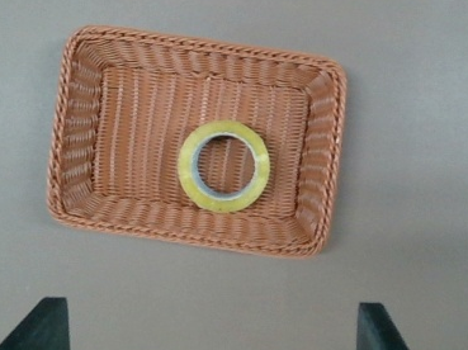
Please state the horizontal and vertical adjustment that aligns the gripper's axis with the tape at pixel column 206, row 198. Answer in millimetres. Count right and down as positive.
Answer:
-38, 43
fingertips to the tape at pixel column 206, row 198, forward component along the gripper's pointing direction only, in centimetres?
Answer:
43.4
